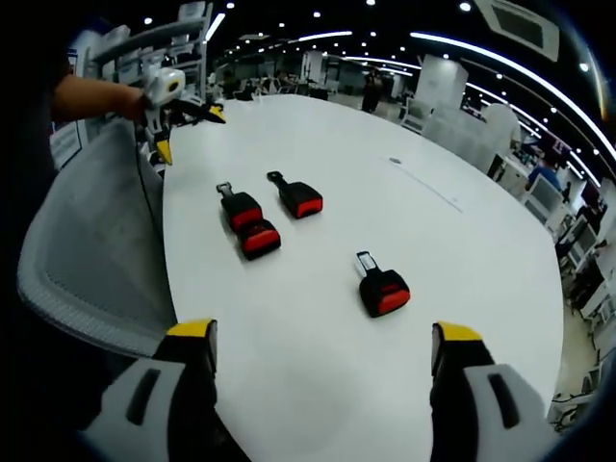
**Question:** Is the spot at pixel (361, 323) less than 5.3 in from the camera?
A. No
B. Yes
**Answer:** A

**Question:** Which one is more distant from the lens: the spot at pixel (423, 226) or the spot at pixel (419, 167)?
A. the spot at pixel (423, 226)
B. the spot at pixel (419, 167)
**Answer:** B

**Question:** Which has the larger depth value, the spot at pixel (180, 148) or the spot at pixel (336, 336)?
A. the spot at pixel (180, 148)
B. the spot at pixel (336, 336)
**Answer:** A

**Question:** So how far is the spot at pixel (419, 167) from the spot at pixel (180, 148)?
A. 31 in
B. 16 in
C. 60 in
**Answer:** A

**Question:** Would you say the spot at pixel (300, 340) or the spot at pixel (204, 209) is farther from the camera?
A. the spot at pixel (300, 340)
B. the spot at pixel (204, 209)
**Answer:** B

